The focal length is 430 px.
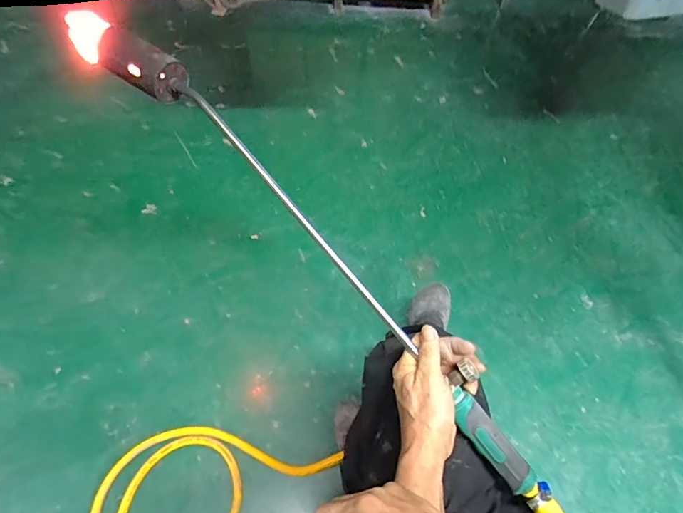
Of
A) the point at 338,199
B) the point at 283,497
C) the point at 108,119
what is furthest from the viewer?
the point at 108,119

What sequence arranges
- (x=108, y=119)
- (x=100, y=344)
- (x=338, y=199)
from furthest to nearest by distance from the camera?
(x=108, y=119) → (x=338, y=199) → (x=100, y=344)

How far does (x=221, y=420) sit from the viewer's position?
101.8 cm

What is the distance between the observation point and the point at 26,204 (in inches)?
52.23

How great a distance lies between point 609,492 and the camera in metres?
0.96

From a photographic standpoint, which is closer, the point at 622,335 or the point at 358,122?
the point at 622,335

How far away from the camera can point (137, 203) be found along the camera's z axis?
135.9cm

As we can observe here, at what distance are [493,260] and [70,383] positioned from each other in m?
1.17

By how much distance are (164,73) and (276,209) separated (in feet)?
2.95

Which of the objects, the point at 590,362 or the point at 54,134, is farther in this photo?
the point at 54,134

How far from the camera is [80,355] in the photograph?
1080mm

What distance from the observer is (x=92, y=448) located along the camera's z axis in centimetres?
97.2

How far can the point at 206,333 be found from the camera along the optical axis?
1.12 meters

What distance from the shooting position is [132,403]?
1.03 metres

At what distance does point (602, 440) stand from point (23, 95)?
7.048 ft

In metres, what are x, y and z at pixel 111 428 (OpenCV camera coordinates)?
(-0.530, 0.397, 0.994)

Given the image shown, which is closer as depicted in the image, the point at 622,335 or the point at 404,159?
the point at 622,335

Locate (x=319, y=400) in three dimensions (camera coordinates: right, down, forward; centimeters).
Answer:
(-5.2, 34.8, 102.9)

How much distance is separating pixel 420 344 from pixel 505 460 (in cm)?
13.7

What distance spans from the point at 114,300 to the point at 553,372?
3.888 ft

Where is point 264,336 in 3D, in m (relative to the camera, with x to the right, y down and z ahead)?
(-0.202, 0.211, 1.125)

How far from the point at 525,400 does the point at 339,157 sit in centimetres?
94.7

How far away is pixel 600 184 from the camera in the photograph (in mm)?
1432
